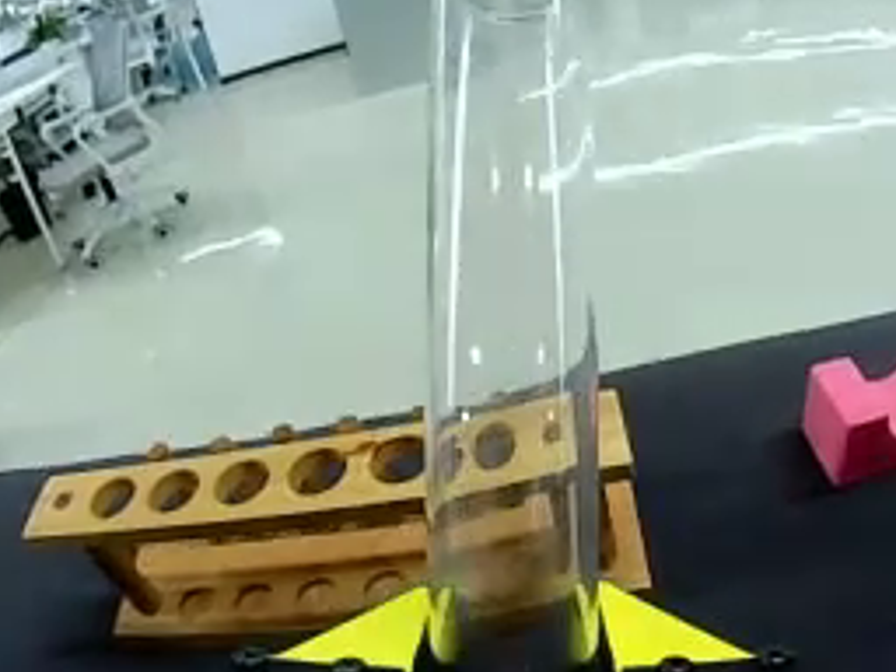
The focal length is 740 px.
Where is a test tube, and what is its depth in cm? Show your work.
Location: (516, 491)
Opposite edges: (432, 551), (596, 551)
Size in the image = 596 - 432 = 164 px
Physical size ≈ 2.2 cm
Depth = focal length · physical size / size in the image = 740 · 2.2 / 164 = 9.9 cm
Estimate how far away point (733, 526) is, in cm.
29.4
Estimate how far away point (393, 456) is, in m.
0.249
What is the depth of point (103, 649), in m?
0.280
